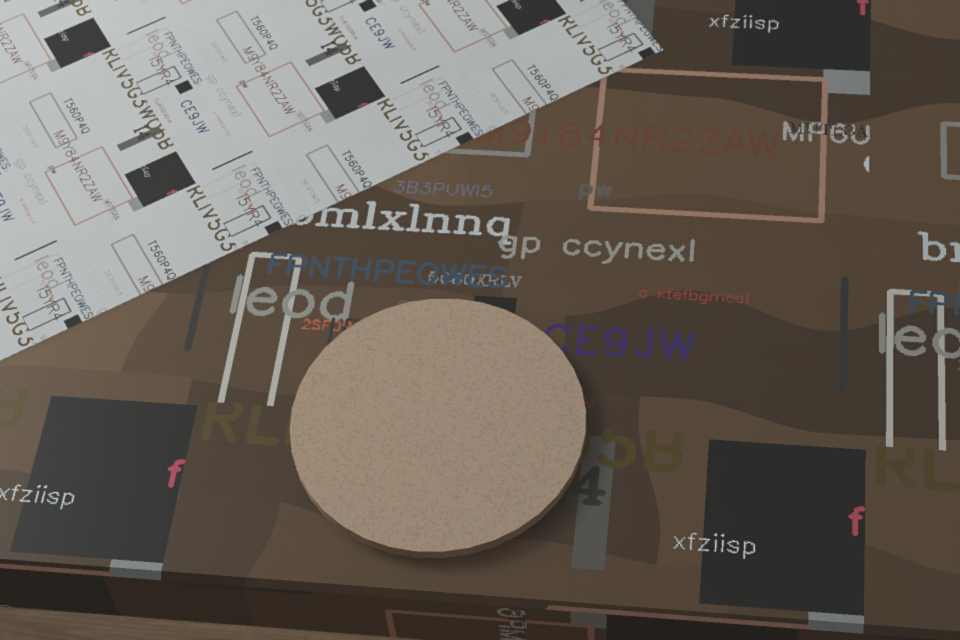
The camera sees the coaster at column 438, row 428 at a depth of 62.3 centimetres.
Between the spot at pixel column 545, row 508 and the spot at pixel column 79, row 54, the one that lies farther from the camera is the spot at pixel column 79, row 54.
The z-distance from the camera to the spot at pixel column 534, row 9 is 72.0 centimetres.
